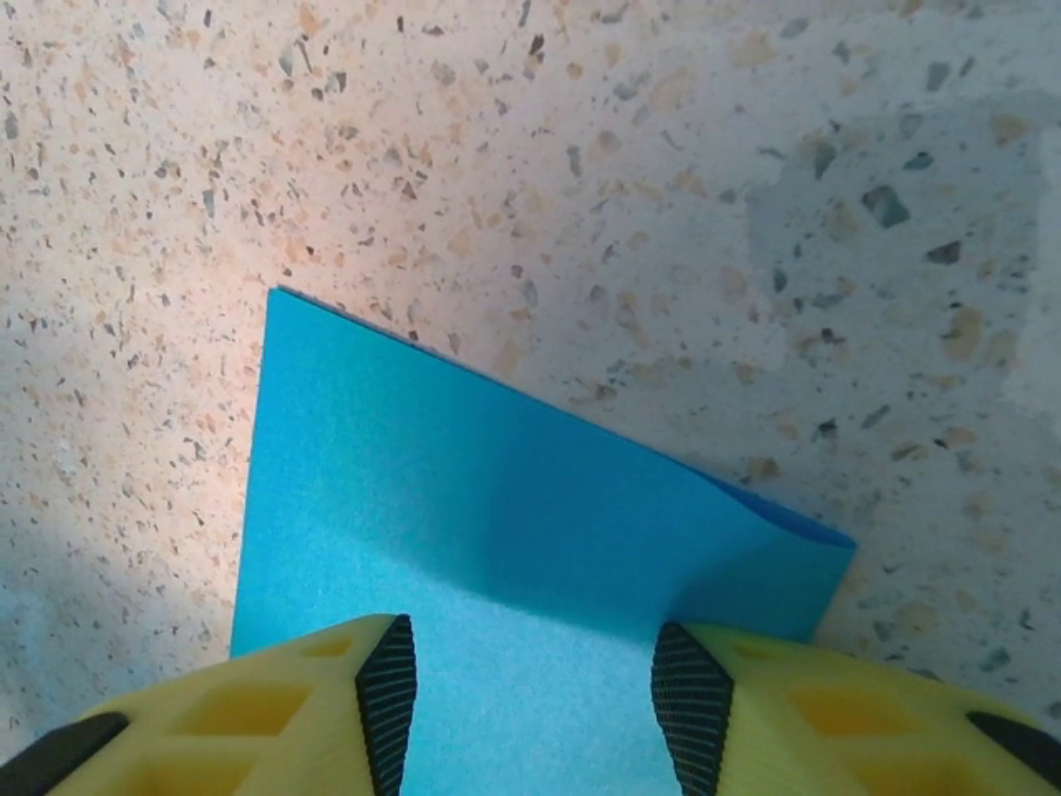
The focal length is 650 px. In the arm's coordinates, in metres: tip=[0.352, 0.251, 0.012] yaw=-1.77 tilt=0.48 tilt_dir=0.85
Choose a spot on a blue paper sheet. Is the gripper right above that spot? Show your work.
Blue paper sheet: pixel (421, 490)
Spot straight below the gripper: (557, 625)
Gap right in the picture ≈ -0.023 m
Gap up in the picture ≈ 0.019 m
Picture right, in the arm's axes = (cos(yaw), sin(yaw)) = (cos(-1.77), sin(-1.77)) = (-0.198, -0.980)
Picture up, in the arm's axes = (-sin(yaw), cos(yaw)) = (0.980, -0.198)
Move = gap right × picture right + gap up × picture up = -0.023 × (-0.198, -0.980) + 0.019 × (0.980, -0.198) = (0.023, 0.019) m
Target = tip + move = (0.352, 0.251) + (0.023, 0.019) = (0.375, 0.270) m
Distance to move = √(0.023² + 0.019²) = 0.030 m
Lined up (within 0.02 m)? 0.030 ≥ 0.02, so no
